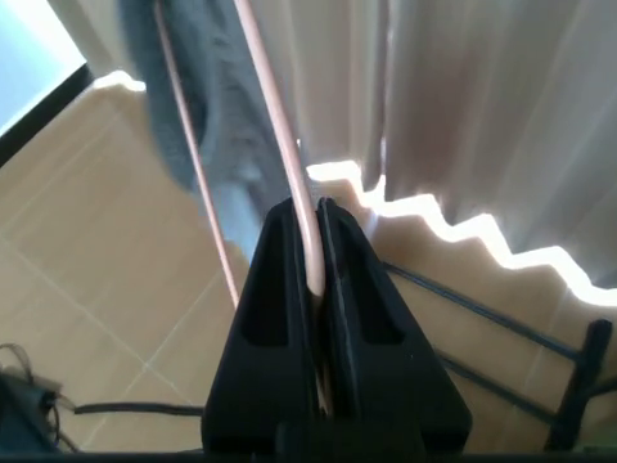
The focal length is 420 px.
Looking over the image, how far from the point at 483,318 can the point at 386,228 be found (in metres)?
0.352

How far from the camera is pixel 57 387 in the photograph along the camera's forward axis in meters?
1.165

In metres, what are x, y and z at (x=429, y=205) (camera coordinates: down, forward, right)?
(-0.072, 1.143, 0.328)

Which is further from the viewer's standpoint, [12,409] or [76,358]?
[76,358]

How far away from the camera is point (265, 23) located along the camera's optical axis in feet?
2.886

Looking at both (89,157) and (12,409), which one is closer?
(12,409)

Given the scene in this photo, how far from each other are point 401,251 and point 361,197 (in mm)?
199

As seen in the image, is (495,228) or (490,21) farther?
(495,228)

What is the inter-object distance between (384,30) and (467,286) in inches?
26.71

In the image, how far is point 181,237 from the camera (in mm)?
1334

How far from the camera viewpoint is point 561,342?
1003 mm

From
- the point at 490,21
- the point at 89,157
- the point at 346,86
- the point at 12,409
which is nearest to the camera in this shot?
the point at 12,409

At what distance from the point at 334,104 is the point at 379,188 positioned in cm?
29.2

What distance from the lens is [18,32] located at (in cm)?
140.8

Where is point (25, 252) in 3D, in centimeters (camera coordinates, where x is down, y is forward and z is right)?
(7.6, 141.2, -102.2)

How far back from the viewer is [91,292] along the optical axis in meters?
1.295

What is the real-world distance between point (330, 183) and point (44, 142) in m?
1.256

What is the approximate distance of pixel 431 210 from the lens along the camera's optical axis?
115.5cm

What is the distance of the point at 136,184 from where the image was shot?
146.8 cm

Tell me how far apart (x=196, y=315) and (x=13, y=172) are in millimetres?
1086

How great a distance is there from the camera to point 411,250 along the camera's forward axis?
118.2 cm

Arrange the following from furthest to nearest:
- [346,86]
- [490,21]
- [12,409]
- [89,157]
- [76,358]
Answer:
[89,157]
[76,358]
[346,86]
[490,21]
[12,409]

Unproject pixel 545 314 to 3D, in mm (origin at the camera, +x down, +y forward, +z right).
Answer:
(202, 1041, 577)
